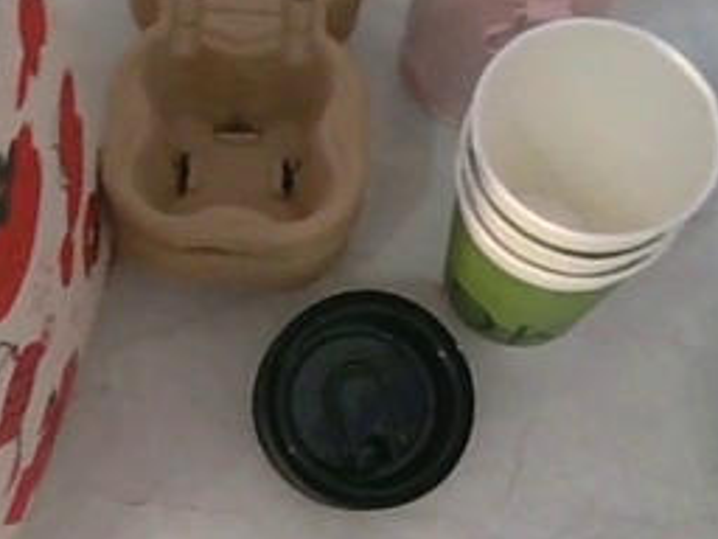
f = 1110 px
Sliding the camera sideways to centre the cardboard cup carrier, which way should it move, left or right?
(A) right
(B) left
(B)
If each object's y is its pixel distance from the top edge of the image, which is farther from zero, the loose black lid or the cardboard cup carrier?
(A) the loose black lid
(B) the cardboard cup carrier
(A)
In top-left-origin pixel coordinates, would checking whether the y of the loose black lid exceeds the y of the cardboard cup carrier return true?
(A) no
(B) yes
(B)
Which side of the image has the cardboard cup carrier in it, left or right?
(A) left
(B) right
(A)
